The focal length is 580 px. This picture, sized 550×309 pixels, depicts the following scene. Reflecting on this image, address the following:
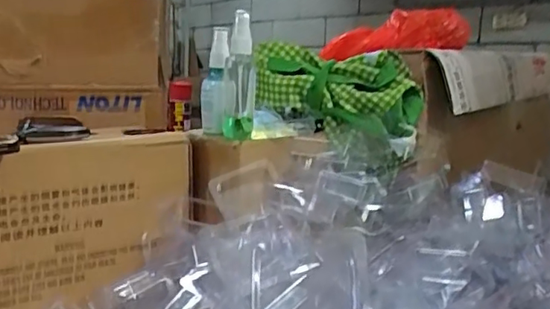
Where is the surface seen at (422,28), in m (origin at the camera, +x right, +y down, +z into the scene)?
(0.207, -0.177, 0.839)

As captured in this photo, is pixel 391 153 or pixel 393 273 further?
pixel 391 153

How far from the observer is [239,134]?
644 millimetres

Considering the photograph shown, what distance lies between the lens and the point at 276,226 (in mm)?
567

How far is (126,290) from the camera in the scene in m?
0.50

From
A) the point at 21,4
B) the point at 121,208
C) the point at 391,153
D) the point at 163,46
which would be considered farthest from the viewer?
the point at 163,46

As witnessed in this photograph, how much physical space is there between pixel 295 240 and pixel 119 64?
43.3 cm

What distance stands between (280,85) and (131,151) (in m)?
0.22

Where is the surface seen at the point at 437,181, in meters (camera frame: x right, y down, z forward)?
(0.183, 0.031, 0.679)

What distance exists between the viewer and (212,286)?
53.5 cm

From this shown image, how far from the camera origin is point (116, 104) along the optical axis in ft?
2.75

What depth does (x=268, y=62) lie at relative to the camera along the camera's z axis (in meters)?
0.76

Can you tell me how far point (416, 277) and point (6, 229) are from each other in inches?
15.37

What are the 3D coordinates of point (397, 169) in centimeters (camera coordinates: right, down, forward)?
(14.2, 1.7, 69.5)

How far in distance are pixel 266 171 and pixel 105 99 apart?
328 millimetres

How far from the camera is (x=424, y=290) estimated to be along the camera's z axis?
1.779ft

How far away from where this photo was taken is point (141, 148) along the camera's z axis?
24.55 inches

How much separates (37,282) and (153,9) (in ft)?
1.50

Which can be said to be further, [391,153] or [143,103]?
[143,103]

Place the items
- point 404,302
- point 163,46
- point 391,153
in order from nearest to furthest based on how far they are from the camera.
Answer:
point 404,302
point 391,153
point 163,46

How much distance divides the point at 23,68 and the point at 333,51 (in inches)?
17.49

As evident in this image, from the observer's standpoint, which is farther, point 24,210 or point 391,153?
point 391,153

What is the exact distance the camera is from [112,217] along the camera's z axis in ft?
1.99
